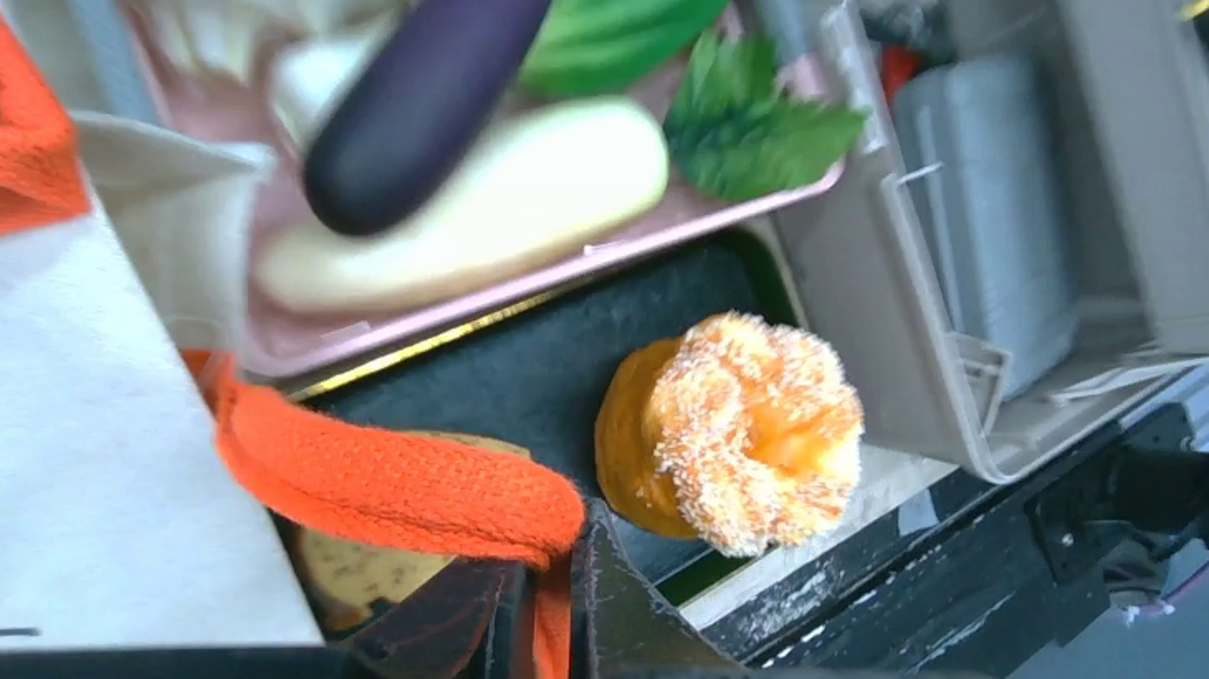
**Question:** How far is the eggplant at (422, 96) from the orange-topped pastry at (745, 427) (mm)?
**Answer:** roughly 203 millimetres

**Question:** How wide must the gripper open to fit around the orange-topped pastry (mm)?
**Answer:** roughly 133 millimetres

**Question:** which one is more distant the eggplant or the orange-topped pastry
**Answer:** the orange-topped pastry

